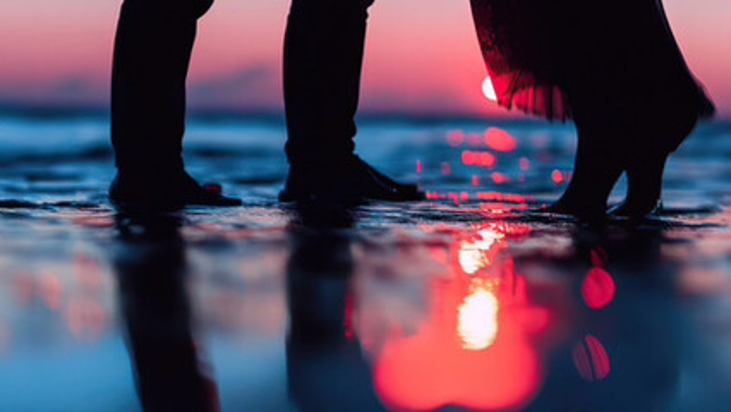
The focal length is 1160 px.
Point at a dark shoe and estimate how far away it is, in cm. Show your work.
Position in the image: (344, 182)
Edge pixels: (285, 179), (421, 191)
Apparent size = sqrt((421 - 285)^2 + (191 - 179)^2) = 137 px
True size ≈ 28.0 cm
Depth = focal length * true size / apparent size = 1160 * 28.0 / 137 = 237.1 cm
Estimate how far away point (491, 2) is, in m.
2.04
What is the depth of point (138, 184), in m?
2.18
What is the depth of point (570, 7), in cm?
193.6
